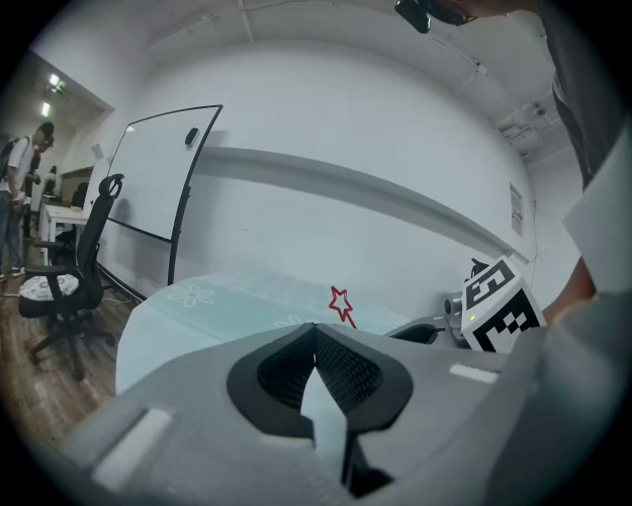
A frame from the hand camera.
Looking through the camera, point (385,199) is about 39.6 inches away.
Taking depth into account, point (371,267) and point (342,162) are 28.1 inches apart.
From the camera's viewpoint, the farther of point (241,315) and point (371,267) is point (371,267).
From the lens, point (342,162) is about 32.7 inches away.
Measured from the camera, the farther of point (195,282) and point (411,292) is point (411,292).
